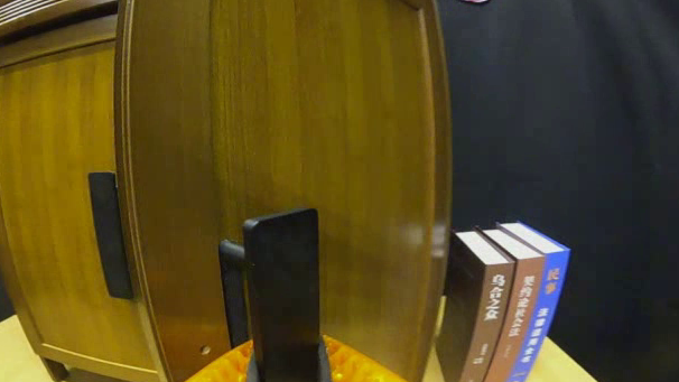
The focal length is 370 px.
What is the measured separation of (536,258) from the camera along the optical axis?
40.3 centimetres

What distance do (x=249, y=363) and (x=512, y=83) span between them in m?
0.951

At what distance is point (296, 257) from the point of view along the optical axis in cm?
12.8

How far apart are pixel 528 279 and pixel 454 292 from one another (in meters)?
0.167

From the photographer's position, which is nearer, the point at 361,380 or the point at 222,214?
the point at 361,380

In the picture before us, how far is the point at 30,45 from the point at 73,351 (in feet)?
1.616

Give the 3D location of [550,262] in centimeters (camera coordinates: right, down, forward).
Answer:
(27.9, 10.7, 40.3)

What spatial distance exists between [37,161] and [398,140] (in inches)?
15.59

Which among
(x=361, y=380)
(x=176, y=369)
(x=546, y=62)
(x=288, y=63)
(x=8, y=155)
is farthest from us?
(x=546, y=62)

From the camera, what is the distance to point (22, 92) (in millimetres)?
290

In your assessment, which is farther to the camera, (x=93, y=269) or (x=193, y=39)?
(x=93, y=269)

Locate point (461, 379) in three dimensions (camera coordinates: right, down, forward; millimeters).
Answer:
(194, 316, 448)

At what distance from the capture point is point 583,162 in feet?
2.755

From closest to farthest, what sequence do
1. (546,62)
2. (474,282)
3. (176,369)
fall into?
(176,369)
(474,282)
(546,62)

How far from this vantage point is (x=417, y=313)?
1.177ft

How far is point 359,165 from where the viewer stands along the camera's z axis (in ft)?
0.777

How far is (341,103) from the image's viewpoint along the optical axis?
217 millimetres

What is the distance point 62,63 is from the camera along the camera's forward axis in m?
0.290

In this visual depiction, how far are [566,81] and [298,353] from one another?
1.037 m

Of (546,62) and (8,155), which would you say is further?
(546,62)

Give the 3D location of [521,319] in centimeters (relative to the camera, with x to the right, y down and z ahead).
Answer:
(25.7, 19.9, 42.0)

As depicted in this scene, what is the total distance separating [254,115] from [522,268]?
1.305 ft

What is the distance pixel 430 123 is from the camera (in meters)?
0.331
